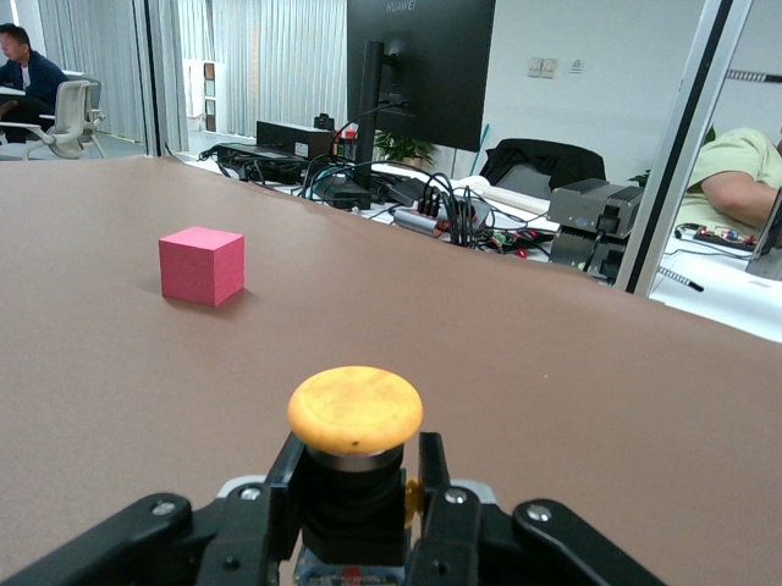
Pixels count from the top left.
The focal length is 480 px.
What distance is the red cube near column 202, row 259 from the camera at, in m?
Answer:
0.445 m.
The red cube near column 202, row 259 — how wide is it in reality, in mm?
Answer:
79 mm.
